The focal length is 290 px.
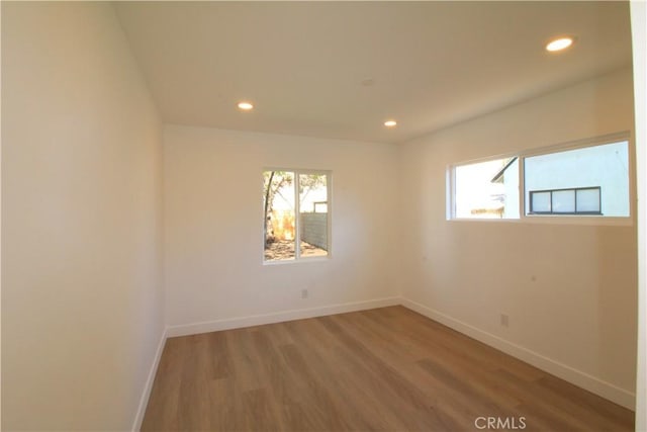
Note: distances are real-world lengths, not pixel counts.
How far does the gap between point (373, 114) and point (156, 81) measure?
206cm

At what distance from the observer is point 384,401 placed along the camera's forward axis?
2.22 m

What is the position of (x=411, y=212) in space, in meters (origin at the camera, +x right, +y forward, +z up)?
(1.34, 4.32, 0.05)

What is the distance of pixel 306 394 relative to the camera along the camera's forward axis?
2.30 metres

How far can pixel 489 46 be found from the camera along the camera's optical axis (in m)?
1.83

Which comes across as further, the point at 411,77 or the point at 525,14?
the point at 411,77

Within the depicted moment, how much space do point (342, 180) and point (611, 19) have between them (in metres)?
2.99

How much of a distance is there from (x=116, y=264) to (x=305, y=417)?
1.61 meters

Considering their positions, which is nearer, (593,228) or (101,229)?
(101,229)

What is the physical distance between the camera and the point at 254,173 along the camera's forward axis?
3.73 m

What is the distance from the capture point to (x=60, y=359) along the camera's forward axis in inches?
35.7

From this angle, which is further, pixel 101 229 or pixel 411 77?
pixel 411 77

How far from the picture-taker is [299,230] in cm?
412

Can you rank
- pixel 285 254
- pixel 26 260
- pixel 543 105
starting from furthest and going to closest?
1. pixel 285 254
2. pixel 543 105
3. pixel 26 260

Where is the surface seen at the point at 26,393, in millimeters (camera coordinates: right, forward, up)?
(-755, 728, -450)

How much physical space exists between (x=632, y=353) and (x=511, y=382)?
85 cm

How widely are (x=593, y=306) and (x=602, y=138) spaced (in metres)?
1.35

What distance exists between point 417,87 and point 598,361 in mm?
2659

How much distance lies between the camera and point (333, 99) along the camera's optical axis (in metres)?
2.70

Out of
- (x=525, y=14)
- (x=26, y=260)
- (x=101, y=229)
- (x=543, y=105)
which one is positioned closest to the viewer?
(x=26, y=260)

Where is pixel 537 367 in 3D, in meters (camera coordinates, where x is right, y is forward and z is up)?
(1.99, 2.66, -1.41)

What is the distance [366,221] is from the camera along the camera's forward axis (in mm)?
4379

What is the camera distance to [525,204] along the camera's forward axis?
2.87 m
